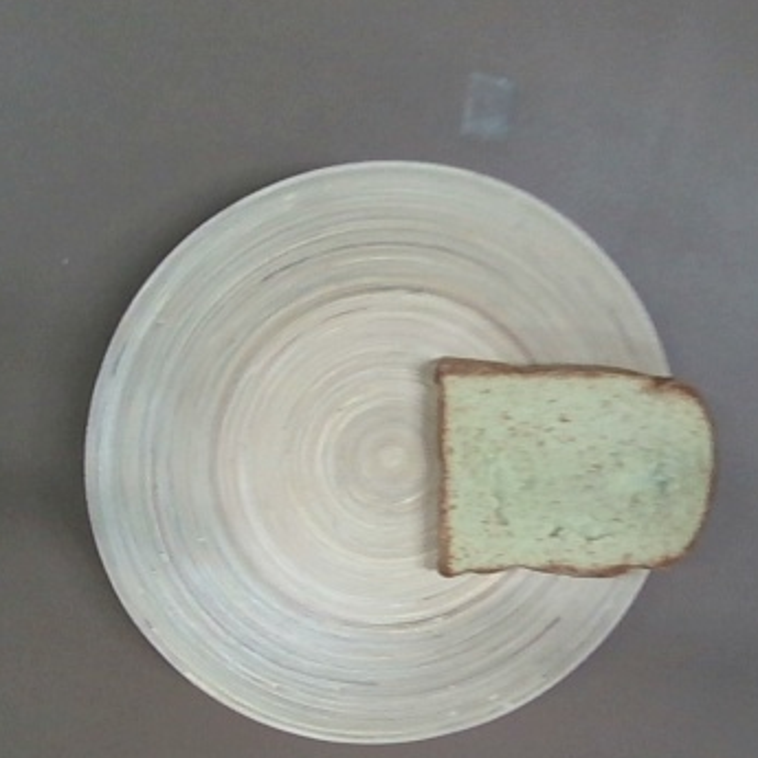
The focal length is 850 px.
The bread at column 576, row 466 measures 139 mm across.
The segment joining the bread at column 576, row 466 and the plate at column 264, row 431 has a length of 162 mm.
